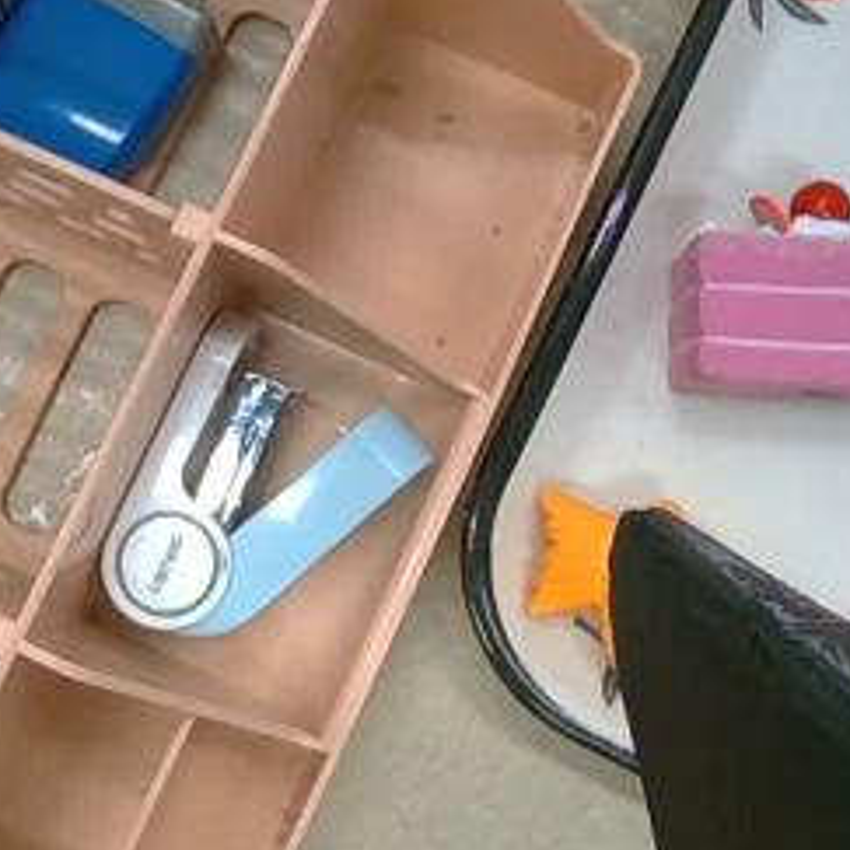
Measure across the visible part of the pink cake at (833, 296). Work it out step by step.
True span ≈ 3.5 cm
Opposite edges: (830, 393), (836, 235)
Span in the image = √((836 - 830)² + (393 - 235)²) = 158 px
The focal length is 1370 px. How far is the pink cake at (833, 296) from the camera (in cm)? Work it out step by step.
Depth = focal length · true span / span in the image = 1370 · 3.5 / 158 = 30.3 cm
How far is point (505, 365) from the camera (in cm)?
28.7
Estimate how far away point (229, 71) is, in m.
0.343
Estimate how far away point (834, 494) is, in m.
0.319
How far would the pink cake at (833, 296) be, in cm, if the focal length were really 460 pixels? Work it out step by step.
Depth = focal length · true span / span in the image = 460 · 3.5 / 158 = 10.2 cm
